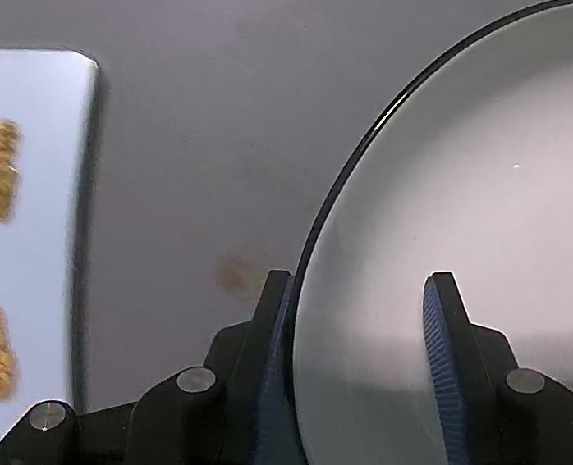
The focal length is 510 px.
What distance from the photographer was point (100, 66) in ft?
0.432

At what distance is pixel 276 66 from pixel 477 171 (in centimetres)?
5.9

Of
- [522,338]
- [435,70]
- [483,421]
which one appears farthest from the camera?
[522,338]

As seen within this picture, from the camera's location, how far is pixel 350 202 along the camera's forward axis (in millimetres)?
101

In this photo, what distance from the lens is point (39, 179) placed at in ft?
0.420

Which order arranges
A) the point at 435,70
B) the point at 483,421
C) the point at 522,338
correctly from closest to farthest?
the point at 483,421
the point at 435,70
the point at 522,338

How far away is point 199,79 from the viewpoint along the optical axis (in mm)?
130

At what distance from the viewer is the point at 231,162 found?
13.0cm

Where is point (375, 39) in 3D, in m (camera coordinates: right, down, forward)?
(0.023, -0.052, 0.127)

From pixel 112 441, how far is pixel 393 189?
7.6cm

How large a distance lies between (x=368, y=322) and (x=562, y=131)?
0.224 ft

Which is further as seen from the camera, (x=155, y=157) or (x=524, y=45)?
(x=155, y=157)

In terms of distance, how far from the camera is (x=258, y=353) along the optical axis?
0.297 ft

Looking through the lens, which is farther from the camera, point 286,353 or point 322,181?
point 322,181

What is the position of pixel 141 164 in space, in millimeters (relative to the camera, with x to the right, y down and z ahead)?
(-40, -17, 132)

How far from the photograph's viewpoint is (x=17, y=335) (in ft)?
0.428

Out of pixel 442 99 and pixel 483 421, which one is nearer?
pixel 483 421

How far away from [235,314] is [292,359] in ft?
0.122

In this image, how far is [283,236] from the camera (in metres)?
0.130

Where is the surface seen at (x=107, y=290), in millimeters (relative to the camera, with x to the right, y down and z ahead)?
(-50, 17, 134)

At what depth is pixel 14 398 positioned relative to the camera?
0.432 feet

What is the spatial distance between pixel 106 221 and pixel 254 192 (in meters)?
0.043
